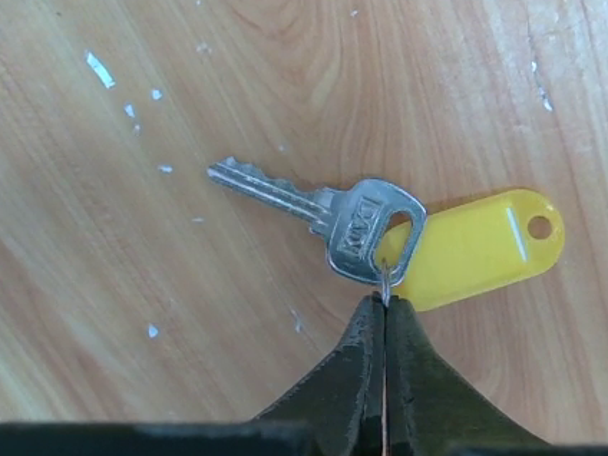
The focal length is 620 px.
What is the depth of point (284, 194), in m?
0.15
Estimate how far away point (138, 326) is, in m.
0.17
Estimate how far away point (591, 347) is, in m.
0.18
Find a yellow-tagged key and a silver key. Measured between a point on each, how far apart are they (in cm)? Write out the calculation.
Yellow-tagged key: at (494, 238), depth ≈ 15.6 cm
Silver key: at (349, 215), depth ≈ 15.3 cm
Offset in the image plane ≈ 3.7 cm
Depth offset = 15.6 - 15.3 = 0.3 cm
Total distance = √(offset in the image plane² + depth offset²) = √(3.7² + 0.3²) = 3.7 cm
